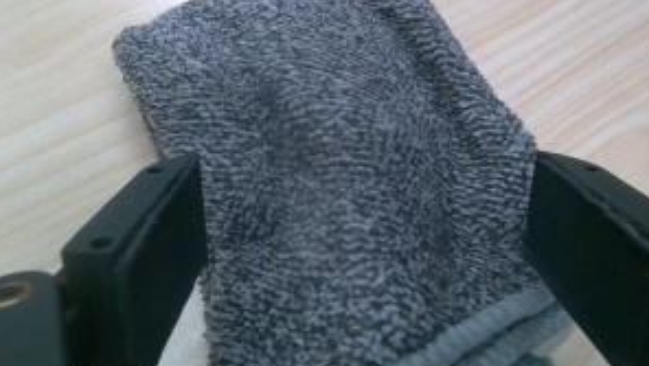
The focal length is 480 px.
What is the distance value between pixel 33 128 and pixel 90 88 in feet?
0.073

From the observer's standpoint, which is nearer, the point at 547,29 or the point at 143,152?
the point at 143,152

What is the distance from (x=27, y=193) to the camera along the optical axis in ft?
0.471

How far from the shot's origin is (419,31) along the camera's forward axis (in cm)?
11.7

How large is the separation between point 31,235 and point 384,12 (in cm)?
11.8

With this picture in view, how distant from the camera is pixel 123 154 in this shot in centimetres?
15.0

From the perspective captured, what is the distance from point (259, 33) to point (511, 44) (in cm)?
10.8

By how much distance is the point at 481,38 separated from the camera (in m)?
0.178

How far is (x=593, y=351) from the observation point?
0.412ft

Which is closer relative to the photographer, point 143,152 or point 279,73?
point 279,73

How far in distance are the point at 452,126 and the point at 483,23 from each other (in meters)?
0.095

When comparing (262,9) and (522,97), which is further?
(522,97)

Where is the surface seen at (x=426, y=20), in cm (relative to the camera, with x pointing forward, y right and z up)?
(11.9, 2.6, 4.1)

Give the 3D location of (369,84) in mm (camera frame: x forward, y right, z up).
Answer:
(105, 10, 22)

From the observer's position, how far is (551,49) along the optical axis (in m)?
0.176

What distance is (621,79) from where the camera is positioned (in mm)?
170

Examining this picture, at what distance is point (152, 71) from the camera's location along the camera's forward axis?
0.365 feet
